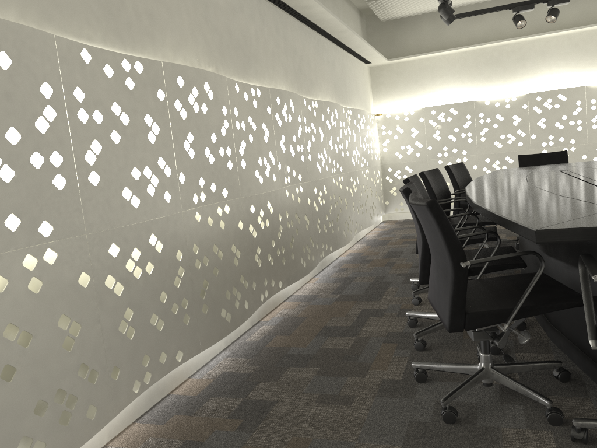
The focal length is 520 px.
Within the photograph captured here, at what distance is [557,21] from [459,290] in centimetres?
554

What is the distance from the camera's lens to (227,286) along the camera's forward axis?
103 inches

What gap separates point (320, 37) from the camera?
4.69 meters

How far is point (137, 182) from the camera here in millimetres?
1990

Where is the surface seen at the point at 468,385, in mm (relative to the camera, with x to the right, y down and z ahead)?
(601, 572, 1829)

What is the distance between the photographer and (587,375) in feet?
6.44

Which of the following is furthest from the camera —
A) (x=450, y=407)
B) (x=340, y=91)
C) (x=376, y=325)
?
(x=340, y=91)

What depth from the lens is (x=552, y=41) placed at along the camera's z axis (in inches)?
236

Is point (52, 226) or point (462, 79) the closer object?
point (52, 226)

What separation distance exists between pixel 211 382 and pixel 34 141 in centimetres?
126

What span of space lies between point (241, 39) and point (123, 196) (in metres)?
1.61

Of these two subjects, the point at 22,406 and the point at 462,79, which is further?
the point at 462,79

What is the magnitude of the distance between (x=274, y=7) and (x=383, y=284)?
82.7 inches

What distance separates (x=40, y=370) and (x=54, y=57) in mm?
973

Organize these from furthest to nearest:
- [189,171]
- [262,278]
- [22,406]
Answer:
1. [262,278]
2. [189,171]
3. [22,406]

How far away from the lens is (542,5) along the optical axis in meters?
5.97

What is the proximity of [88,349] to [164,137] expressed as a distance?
0.93 meters

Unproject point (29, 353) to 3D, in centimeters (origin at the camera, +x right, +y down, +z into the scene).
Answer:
(-78, 38, 150)

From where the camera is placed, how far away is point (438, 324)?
245 cm

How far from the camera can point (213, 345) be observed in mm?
2588

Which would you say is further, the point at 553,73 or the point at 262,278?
the point at 553,73

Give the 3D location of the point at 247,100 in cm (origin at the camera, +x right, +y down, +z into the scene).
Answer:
(-30, -73, 304)

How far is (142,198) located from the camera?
6.59 feet
